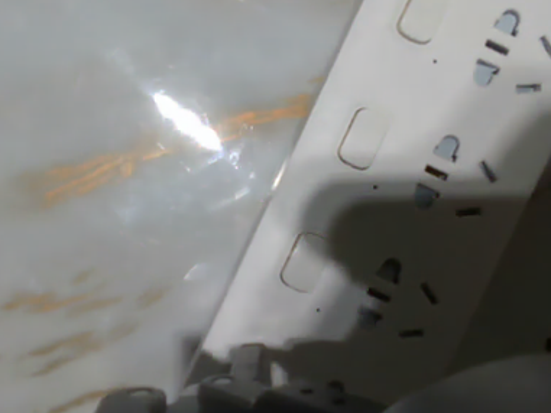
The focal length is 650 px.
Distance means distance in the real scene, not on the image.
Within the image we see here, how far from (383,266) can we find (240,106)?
2.91 inches

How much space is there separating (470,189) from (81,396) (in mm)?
148

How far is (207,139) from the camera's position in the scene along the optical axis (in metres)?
0.225

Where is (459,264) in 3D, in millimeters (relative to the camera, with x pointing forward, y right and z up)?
(203, 57, -18)

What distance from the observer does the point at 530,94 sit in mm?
200

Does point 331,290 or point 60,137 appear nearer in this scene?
point 331,290

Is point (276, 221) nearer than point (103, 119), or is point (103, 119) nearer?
point (276, 221)

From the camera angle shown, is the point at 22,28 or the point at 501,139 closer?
the point at 501,139

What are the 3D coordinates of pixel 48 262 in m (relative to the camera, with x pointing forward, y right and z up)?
(0.226, -0.077, -0.019)

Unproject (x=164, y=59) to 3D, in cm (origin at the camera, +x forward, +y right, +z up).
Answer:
(22.3, -3.8, 5.0)

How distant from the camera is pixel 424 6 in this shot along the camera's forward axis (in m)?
0.197

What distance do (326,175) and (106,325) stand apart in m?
0.094

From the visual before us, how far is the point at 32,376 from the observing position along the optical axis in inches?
8.95

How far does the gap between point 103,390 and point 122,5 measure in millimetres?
132

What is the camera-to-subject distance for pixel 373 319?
0.203 meters

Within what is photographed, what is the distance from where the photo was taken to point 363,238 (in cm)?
20.1

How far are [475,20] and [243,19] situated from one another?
7.6 cm

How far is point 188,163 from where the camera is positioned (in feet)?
0.740

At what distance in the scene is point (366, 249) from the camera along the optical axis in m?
0.201

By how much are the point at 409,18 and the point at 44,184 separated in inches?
5.18

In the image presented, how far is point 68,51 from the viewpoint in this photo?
22.2cm
